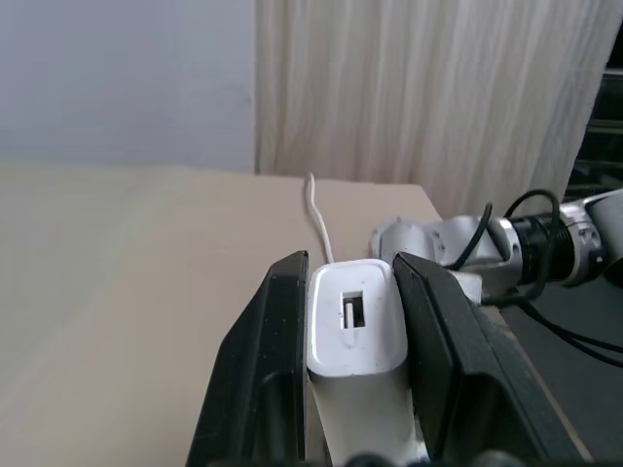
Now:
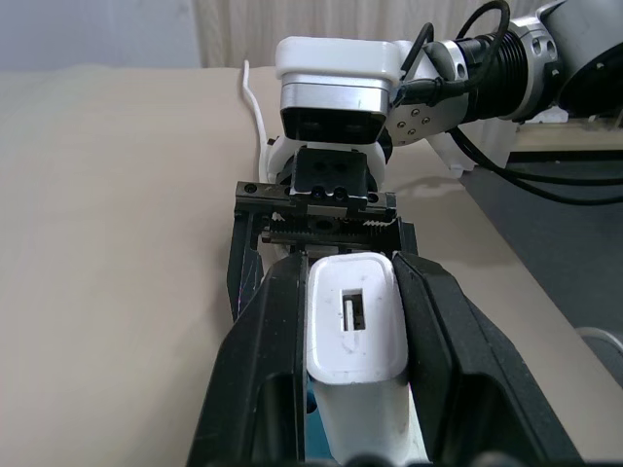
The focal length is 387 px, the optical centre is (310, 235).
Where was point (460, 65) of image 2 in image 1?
[515, 245]
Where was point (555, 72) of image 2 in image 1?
[599, 259]
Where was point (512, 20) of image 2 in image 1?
[560, 210]
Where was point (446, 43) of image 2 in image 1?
[501, 221]
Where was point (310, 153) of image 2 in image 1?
hidden
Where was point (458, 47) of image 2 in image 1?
[512, 227]
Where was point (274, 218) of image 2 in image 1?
hidden
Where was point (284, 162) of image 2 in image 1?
hidden
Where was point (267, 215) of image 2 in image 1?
hidden
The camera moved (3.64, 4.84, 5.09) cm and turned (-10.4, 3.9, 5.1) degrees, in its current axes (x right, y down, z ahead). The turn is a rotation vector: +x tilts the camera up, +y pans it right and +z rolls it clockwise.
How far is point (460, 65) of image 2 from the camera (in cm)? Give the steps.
Match in image 1: (515, 245)
Lens distortion: small
With the camera's turn undone = (515, 245) rotated by (10.4, -3.9, -5.1) degrees = (482, 158)
Shift in y = 158 − 65 = 93 px
Pixels from centre = 158 − 235 = -77 px
Depth = (focal length × move down − pixels from centre × move ahead) ÷ shift = (387 × 4.84 − (-77) × 5.09) ÷ 93 = (1873.08 − (-391.93)) ÷ 93 = 2265.01 ÷ 93 = 24.4 cm
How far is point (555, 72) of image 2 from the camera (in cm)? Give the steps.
Match in image 1: (599, 259)
Lens distortion: small
With the camera's turn undone = (599, 259) rotated by (10.4, -3.9, -5.1) degrees = (561, 165)
Shift in y = 165 − 72 = 93 px
Pixels from centre = 165 − 235 = -70 px
Depth = (focal length × move down − pixels from centre × move ahead) ÷ shift = (387 × 4.84 − (-70) × 5.09) ÷ 93 = (1873.08 − (-356.3)) ÷ 93 = 2229.38 ÷ 93 = 24.0 cm
